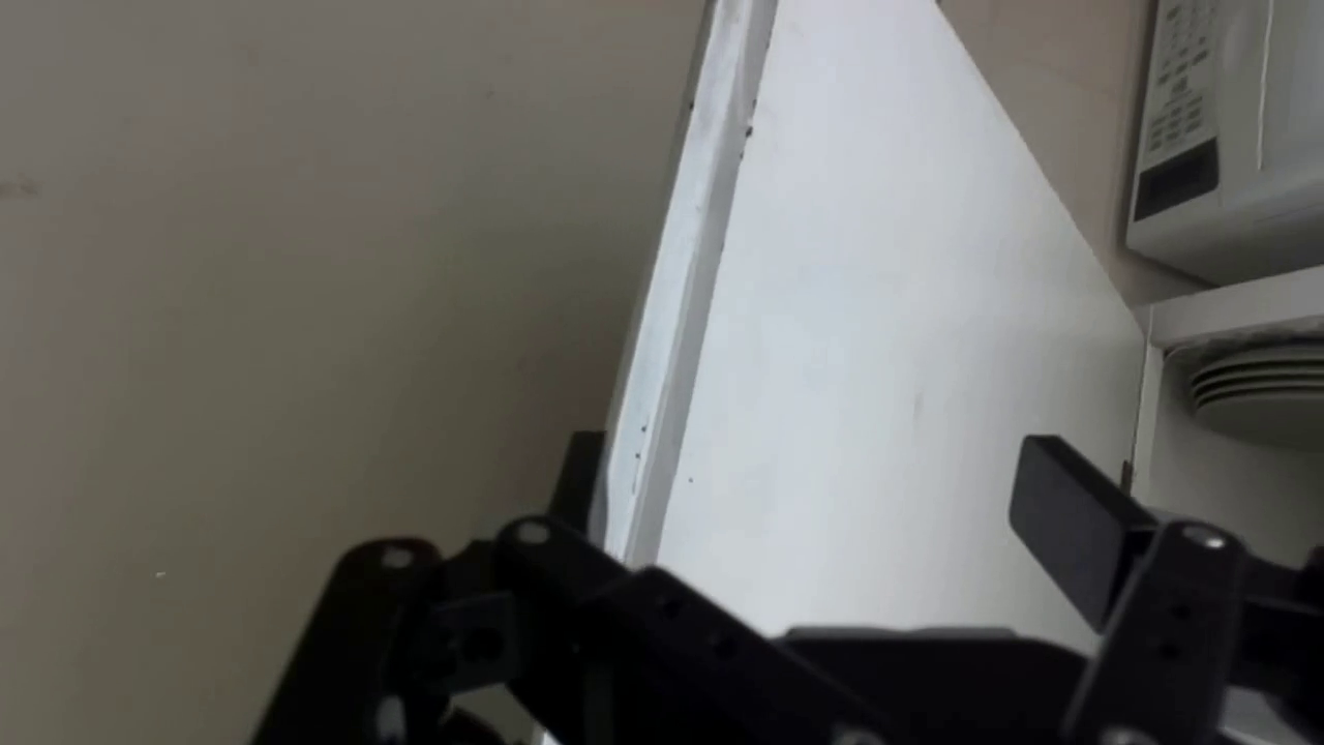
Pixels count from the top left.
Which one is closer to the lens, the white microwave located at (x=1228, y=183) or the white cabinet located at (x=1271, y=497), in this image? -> the white microwave
